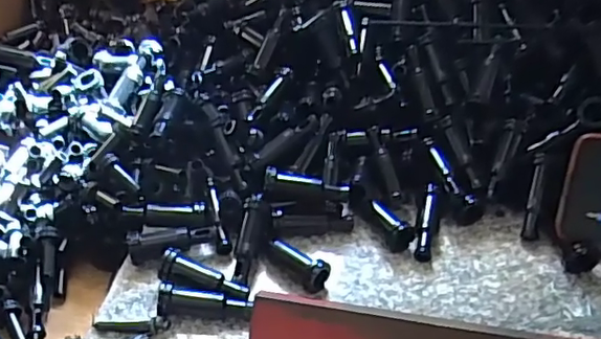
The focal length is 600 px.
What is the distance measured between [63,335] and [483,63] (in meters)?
0.409

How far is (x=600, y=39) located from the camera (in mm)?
521

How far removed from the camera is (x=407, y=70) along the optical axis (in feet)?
1.762

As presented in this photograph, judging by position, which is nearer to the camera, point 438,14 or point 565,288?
point 565,288

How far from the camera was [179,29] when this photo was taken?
1.966ft

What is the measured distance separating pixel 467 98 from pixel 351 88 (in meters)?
0.098

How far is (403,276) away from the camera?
1.486 feet

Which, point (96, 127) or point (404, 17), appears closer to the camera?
point (96, 127)

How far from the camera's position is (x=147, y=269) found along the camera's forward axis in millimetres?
439

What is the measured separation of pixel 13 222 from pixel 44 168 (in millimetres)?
51

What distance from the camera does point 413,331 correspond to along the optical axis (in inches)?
15.22

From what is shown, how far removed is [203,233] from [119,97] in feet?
0.522

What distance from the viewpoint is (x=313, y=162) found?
498 millimetres

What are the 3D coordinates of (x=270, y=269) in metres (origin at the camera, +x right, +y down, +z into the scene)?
(-0.023, 0.075, 0.443)

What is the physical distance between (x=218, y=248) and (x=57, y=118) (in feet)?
0.639

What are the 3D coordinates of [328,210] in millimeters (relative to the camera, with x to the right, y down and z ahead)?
(21, 33, 474)

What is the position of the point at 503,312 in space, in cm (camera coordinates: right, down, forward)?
(14.2, 10.2, 43.4)

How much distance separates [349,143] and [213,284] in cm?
18.1

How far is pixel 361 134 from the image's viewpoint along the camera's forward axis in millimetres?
524

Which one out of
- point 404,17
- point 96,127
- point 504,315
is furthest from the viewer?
point 404,17

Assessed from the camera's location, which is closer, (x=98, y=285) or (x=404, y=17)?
(x=98, y=285)

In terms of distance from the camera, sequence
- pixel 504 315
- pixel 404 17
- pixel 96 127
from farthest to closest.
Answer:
pixel 404 17 → pixel 96 127 → pixel 504 315

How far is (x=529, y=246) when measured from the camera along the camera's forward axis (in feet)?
1.601
